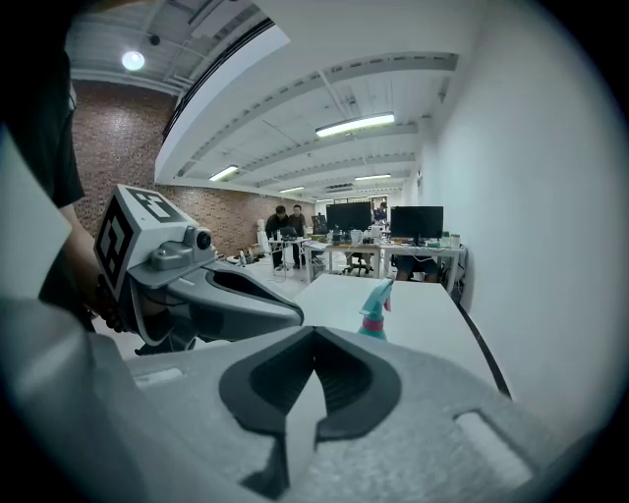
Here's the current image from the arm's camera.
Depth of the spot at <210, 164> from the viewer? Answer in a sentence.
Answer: The spot at <210, 164> has a depth from the camera of 291 centimetres.
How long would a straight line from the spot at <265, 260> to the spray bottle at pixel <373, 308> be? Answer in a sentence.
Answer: A string stretched from the spot at <265, 260> to the spray bottle at pixel <373, 308> would measure 415 centimetres.
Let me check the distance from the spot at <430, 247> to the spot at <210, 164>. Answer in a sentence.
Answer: In the real scene, the spot at <430, 247> and the spot at <210, 164> are separated by 463 centimetres, point to point.
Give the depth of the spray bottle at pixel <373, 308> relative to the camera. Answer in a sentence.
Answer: The camera sees the spray bottle at pixel <373, 308> at a depth of 17 centimetres.
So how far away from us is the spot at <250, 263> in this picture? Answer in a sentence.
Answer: In camera coordinates, the spot at <250, 263> has a depth of 382 centimetres.
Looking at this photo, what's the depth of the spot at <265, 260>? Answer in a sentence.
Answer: Seen from the camera, the spot at <265, 260> lies at a depth of 404 centimetres.
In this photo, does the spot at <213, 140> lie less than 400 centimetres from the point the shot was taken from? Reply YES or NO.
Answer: YES.
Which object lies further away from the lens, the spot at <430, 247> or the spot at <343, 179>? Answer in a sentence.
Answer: Given the spot at <430, 247> and the spot at <343, 179>, the farther one from the lens is the spot at <343, 179>.
